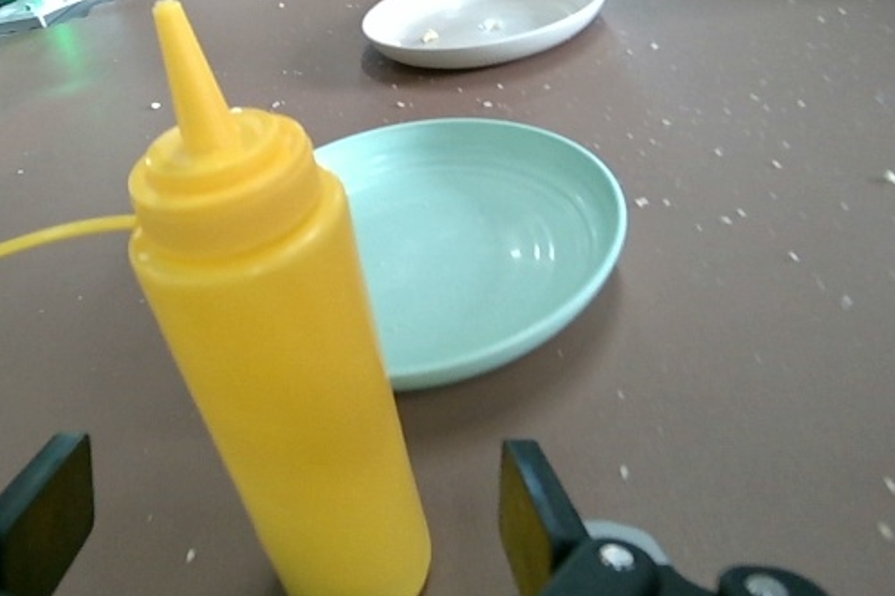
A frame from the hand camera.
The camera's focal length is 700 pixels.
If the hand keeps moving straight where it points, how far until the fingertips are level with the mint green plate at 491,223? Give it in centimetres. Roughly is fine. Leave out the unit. 19
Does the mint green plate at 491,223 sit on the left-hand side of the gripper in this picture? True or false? false
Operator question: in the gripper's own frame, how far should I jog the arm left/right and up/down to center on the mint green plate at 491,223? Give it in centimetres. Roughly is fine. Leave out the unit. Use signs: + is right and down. 8, -3
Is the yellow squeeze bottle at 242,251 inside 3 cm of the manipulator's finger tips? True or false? false
